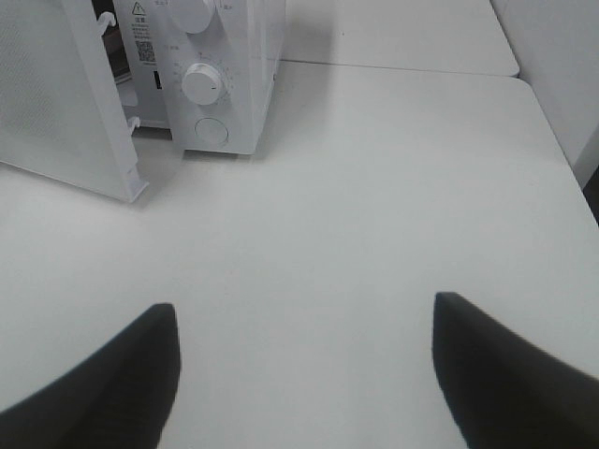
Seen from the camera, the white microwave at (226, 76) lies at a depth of 17.8 inches.
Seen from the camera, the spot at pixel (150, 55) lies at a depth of 18.3 inches.
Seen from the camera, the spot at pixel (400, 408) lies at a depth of 13.9 inches.
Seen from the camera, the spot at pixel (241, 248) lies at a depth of 17.8 inches.
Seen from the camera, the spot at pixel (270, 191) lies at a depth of 20.0 inches.
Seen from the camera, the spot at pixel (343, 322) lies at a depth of 15.8 inches.
